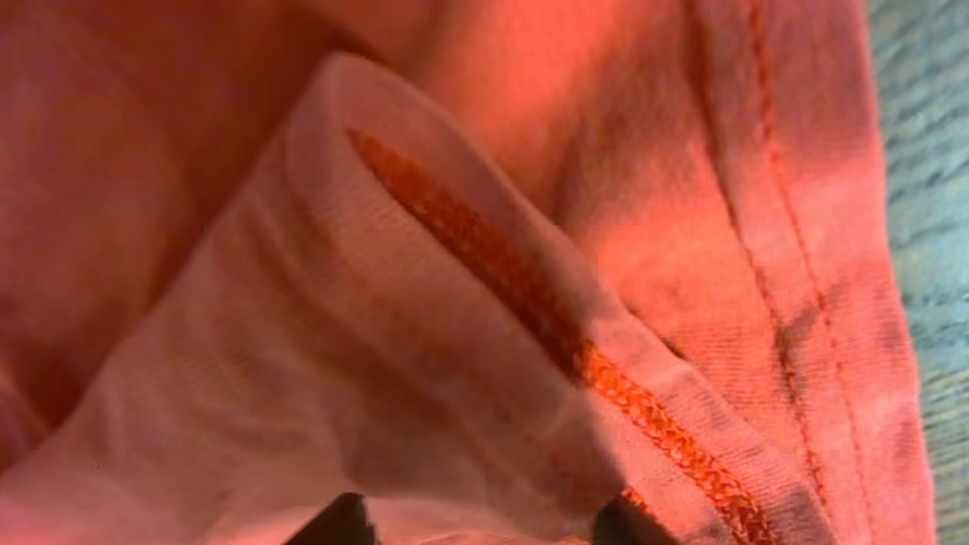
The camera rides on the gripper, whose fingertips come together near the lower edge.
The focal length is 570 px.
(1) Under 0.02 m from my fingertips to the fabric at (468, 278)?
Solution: no
